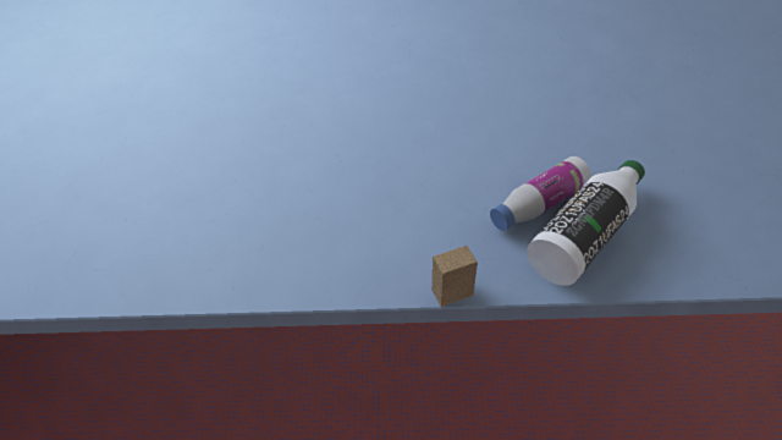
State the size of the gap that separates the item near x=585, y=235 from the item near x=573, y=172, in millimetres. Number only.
7
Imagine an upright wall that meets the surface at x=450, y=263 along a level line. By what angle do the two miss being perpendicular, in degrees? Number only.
1
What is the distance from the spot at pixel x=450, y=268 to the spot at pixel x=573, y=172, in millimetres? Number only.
233
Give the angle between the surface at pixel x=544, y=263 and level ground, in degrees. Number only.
90
